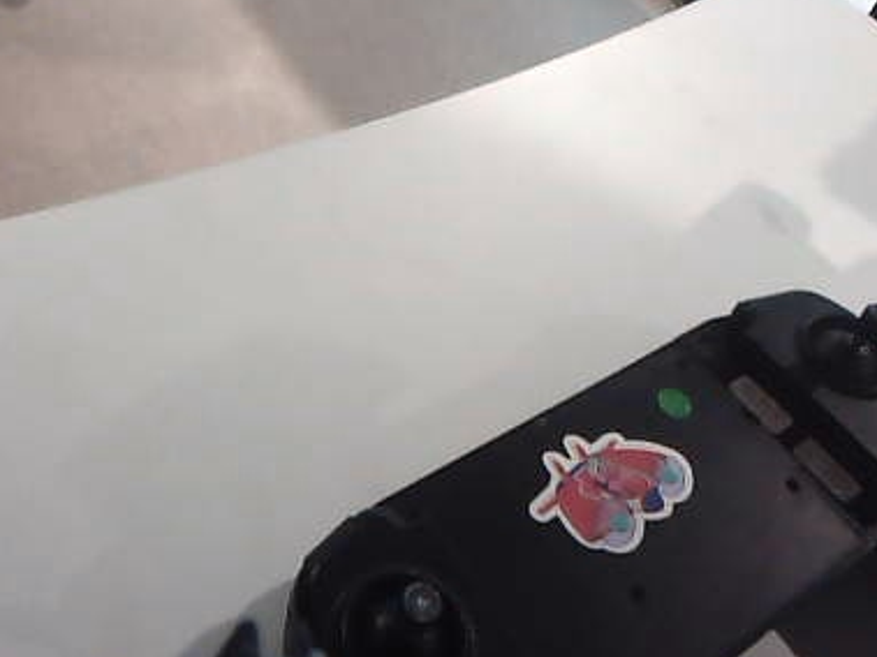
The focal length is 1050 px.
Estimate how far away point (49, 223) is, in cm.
35.8
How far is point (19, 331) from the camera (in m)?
0.327
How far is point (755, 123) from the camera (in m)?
0.464
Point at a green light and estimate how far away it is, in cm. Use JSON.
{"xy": [676, 403], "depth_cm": 32.1}
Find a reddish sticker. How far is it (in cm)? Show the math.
Position in the image: (614, 484)
Edge pixels: (548, 474), (673, 510)
Size in the image = sqrt((673 - 548)^2 + (510 - 474)^2) = 130 px
Real size ≈ 3.6 cm
Depth = focal length * real size / size in the image = 1050 * 3.6 / 130 = 29.1 cm
